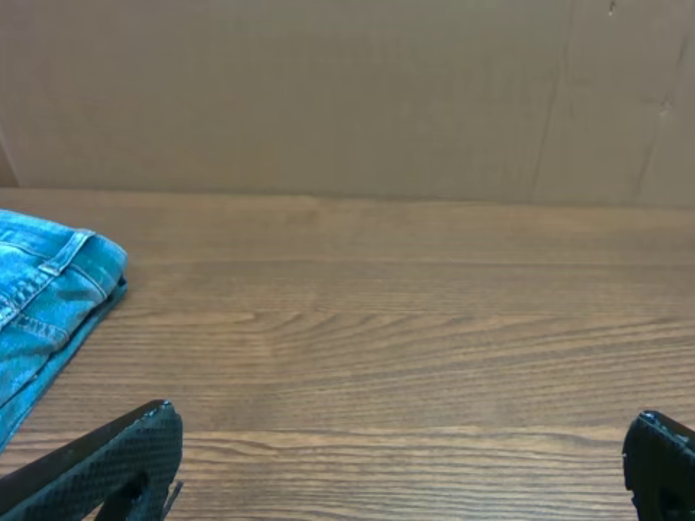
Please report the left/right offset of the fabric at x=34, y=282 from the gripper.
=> 25.1 centimetres to the left
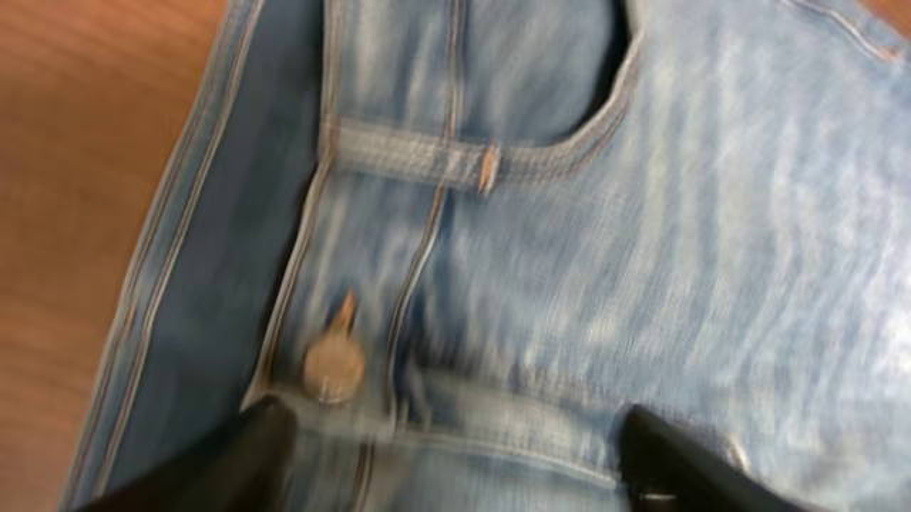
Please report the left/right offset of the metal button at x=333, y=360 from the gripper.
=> 3.8 centimetres to the left
